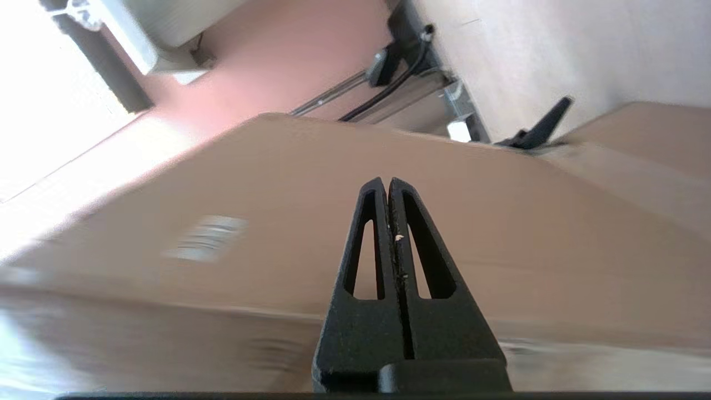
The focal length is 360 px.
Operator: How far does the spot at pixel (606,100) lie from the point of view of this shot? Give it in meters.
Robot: 0.472 m
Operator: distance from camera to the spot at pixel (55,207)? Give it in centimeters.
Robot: 173.8 cm
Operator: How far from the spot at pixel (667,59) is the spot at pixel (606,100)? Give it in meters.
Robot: 0.132 m
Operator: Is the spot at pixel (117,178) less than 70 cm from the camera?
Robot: No
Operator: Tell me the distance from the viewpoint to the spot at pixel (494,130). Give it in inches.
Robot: 42.3 in
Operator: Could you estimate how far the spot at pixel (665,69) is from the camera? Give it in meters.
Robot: 0.351 m
